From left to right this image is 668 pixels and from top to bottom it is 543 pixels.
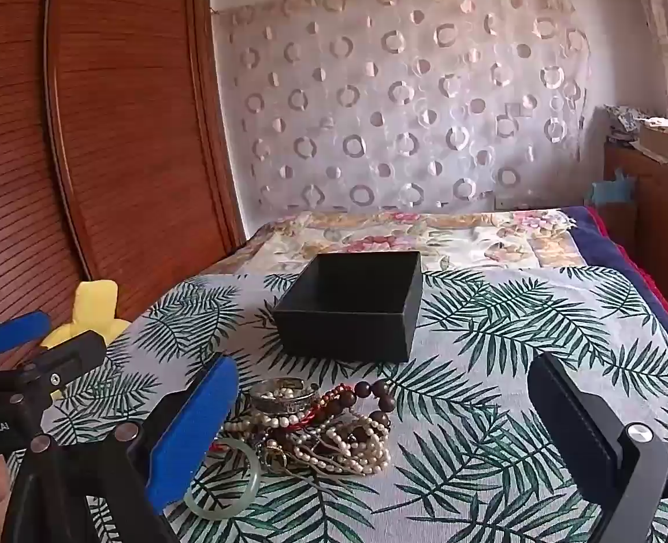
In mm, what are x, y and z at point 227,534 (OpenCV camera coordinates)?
(-79, 178, 186)

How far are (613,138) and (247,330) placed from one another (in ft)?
7.422

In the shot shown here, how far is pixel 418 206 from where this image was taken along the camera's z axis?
216.2 cm

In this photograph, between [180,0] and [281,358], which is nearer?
[281,358]

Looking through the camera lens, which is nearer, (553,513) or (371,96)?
(553,513)

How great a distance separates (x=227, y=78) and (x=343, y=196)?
1.166 m

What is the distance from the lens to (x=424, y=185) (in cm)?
209.5

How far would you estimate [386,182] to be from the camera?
215.2 centimetres

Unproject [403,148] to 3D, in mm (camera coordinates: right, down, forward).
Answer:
(408, -744, 2028)

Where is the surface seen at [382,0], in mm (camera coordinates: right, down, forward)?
(227, -1594, 1644)

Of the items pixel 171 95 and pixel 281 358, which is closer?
pixel 281 358

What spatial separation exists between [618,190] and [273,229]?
1712mm

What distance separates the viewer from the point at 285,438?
0.801 feet

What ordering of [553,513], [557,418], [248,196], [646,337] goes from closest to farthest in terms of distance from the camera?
[557,418]
[553,513]
[646,337]
[248,196]

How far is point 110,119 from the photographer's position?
860 mm

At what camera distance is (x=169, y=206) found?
3.839ft

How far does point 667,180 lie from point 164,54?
7.041ft

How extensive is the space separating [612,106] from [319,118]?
6.079 ft

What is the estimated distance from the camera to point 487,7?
1.481 metres

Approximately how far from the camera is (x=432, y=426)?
24.5 cm

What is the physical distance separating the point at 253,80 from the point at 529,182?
6.175ft

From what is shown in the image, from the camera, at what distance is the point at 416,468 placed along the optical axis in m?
0.216

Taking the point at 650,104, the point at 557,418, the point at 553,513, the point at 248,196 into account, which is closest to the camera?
the point at 557,418
